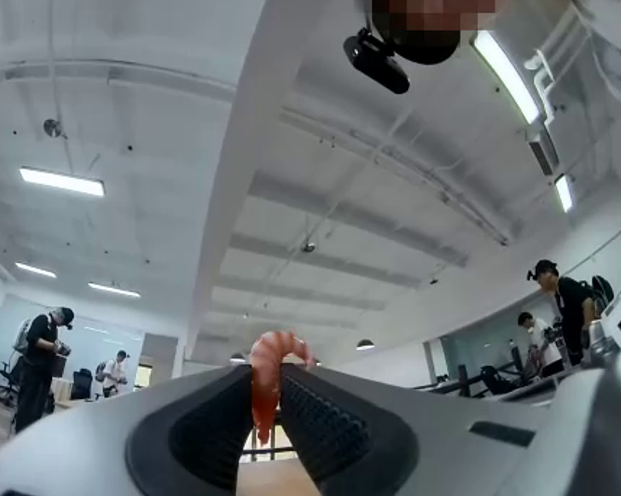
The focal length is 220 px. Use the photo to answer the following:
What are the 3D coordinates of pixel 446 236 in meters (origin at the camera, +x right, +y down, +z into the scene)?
(3.053, -0.283, 4.695)

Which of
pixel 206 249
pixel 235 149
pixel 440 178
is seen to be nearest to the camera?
pixel 235 149

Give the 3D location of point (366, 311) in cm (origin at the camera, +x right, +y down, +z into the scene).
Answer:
(206.4, 225.0, 770.5)

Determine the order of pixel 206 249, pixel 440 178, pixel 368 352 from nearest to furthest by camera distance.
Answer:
1. pixel 206 249
2. pixel 440 178
3. pixel 368 352

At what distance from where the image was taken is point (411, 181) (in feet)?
9.910

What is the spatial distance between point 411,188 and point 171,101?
11.862 ft

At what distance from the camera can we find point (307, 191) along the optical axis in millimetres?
3372

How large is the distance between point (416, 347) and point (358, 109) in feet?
22.373

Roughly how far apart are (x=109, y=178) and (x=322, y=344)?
340.02 inches

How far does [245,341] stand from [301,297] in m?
3.545

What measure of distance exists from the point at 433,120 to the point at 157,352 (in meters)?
7.678

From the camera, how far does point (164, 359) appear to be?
4.814 metres

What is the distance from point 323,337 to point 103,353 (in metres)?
7.471

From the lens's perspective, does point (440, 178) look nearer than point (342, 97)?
No

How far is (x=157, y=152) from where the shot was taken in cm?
240.7

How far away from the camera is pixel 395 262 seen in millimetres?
5452

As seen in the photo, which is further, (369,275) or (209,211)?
(369,275)

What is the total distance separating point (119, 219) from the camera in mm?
3173

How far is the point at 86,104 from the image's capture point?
1.559 meters

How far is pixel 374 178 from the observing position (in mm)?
3292

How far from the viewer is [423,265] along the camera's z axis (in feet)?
18.799

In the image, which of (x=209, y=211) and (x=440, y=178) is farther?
(x=440, y=178)

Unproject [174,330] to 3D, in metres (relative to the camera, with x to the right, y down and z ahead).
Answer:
(-3.931, 2.438, 5.329)
